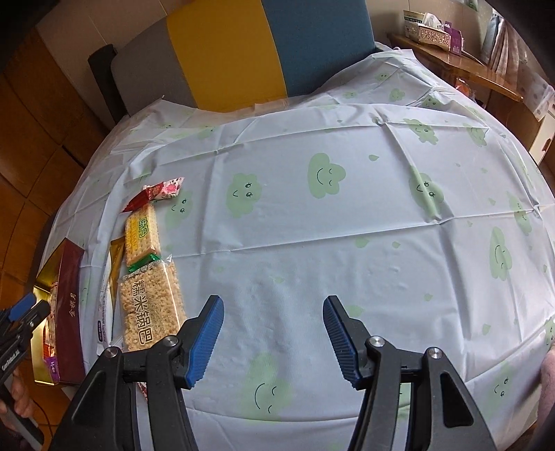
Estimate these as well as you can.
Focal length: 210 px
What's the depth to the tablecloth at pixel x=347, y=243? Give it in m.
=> 0.191
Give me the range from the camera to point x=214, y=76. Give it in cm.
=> 61.4
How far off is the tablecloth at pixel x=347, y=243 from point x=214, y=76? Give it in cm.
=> 82.0
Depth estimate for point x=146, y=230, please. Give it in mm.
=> 237
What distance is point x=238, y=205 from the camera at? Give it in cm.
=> 24.1
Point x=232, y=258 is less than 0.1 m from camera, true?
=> No
